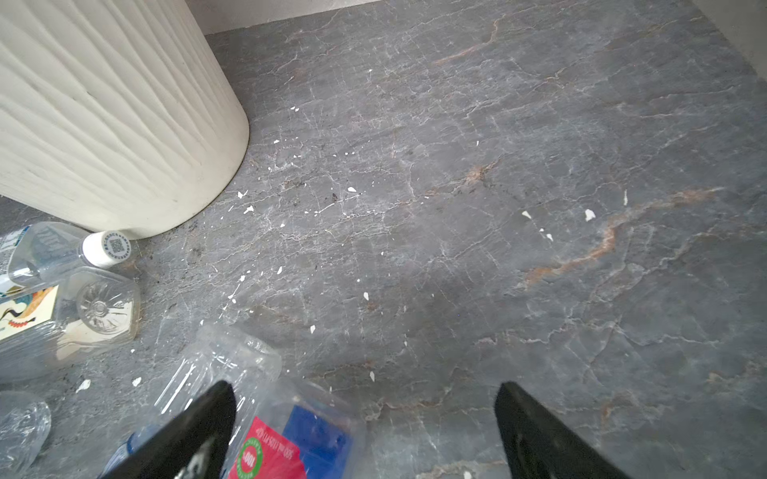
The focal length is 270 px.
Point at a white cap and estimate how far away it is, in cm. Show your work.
Location: (108, 245)
Edge pixels: (104, 231), (109, 266)
Span in the image = √((109 − 104)² + (266 − 231)²) = 35 px
Real span ≈ 3.0 cm
Distance from the camera = focal length × real span / span in the image = 270 × 3.0 / 35 = 23.1 cm
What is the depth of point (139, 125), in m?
0.211
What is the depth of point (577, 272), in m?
0.204
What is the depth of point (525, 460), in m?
0.080
